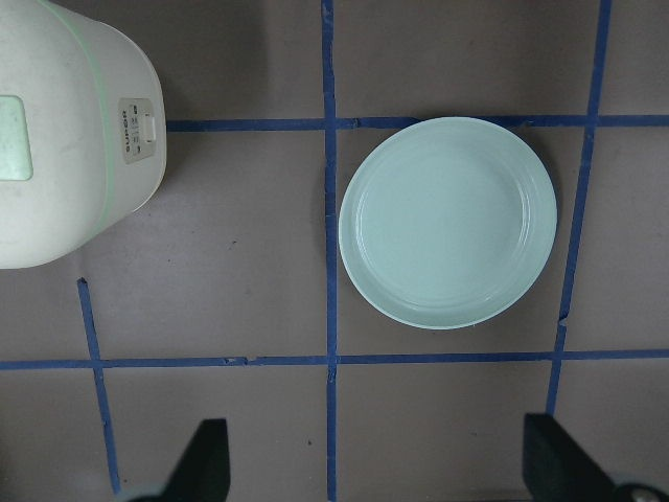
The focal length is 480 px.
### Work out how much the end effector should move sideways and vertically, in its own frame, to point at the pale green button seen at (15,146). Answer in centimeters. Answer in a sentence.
The sideways and vertical offset from the gripper's axis to the pale green button seen at (15,146) is 18.7 cm left and 10.5 cm up.

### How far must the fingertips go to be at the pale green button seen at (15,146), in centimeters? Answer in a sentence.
Measured at the fingertips, my distance to the pale green button seen at (15,146) is 24.1 cm.

